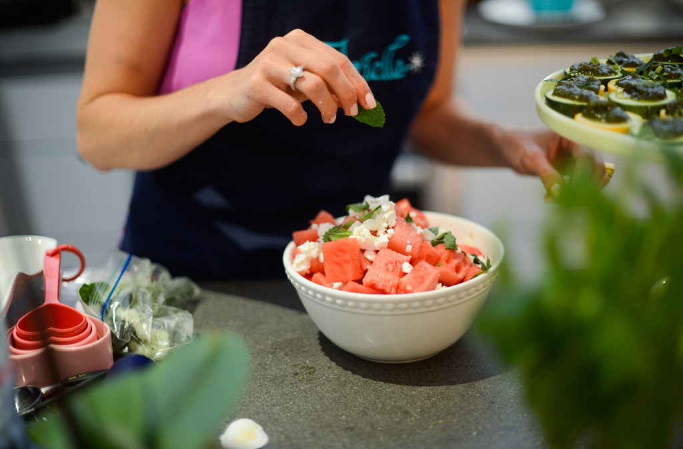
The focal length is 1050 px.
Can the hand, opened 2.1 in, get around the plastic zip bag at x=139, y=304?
No.

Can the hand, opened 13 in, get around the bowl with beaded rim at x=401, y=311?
Yes.

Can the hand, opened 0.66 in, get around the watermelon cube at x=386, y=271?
No.

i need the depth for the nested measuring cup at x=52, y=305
Roughly 39.0 in from the viewpoint.

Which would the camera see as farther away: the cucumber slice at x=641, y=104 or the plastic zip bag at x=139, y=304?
The plastic zip bag is the farther one.

